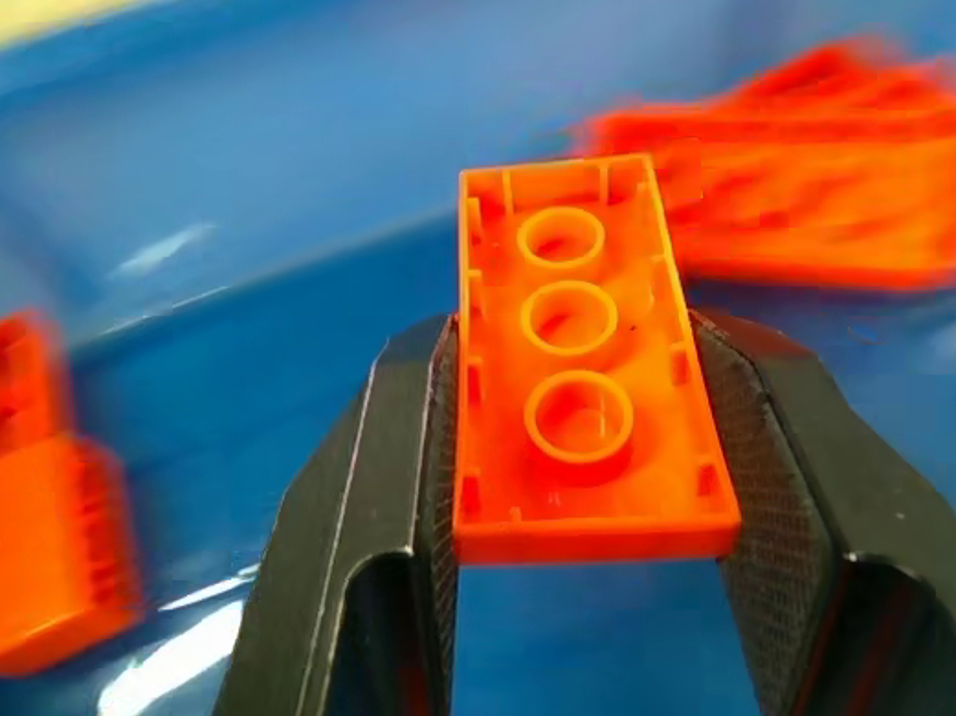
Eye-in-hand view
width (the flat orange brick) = 1 inch
